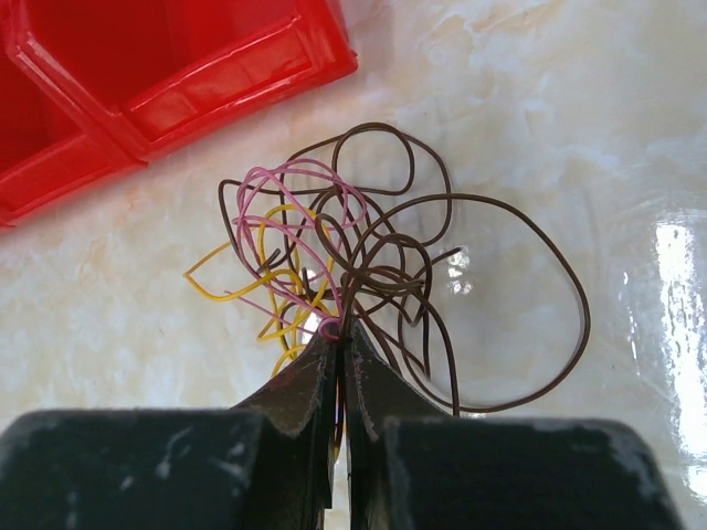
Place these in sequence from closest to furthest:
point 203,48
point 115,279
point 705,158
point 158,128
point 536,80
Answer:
point 705,158
point 536,80
point 158,128
point 203,48
point 115,279

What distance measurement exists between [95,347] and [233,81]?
0.661 ft

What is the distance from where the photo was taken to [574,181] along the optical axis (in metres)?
0.161

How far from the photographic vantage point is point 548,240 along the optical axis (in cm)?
16.5

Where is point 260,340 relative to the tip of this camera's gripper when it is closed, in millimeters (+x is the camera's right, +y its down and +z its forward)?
(-44, 17, 74)

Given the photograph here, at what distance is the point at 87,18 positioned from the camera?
0.194 m

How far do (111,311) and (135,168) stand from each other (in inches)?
4.07

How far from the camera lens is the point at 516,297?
17.0 cm

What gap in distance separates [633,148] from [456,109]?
0.067 meters

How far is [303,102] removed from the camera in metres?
0.208

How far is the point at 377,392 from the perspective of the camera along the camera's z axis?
0.085 m

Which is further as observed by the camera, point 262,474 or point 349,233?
point 349,233

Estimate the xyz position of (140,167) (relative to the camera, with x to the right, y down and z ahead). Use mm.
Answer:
(-108, -52, 218)

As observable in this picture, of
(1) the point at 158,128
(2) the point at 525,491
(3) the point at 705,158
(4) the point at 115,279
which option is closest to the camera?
(2) the point at 525,491

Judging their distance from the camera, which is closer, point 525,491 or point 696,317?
point 525,491

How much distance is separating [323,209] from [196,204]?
87mm

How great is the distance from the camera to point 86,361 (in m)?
0.283

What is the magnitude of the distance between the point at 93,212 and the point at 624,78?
11.52 inches

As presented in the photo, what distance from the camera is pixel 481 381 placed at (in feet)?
0.582

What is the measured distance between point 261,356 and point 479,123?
0.497 feet

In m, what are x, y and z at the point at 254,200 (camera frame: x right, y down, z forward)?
(-0.050, -0.035, 0.220)

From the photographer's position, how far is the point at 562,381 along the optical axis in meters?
0.164

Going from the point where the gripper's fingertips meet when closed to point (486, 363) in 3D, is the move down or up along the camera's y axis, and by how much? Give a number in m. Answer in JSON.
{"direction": "down", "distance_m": 0.019}

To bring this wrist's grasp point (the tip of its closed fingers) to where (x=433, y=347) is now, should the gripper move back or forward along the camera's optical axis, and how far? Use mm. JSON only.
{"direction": "forward", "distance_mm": 36}

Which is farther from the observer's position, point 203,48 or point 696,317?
point 203,48

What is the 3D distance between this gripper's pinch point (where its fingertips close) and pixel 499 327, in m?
0.067

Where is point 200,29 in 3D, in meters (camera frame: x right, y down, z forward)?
(-0.082, -0.128, 0.229)
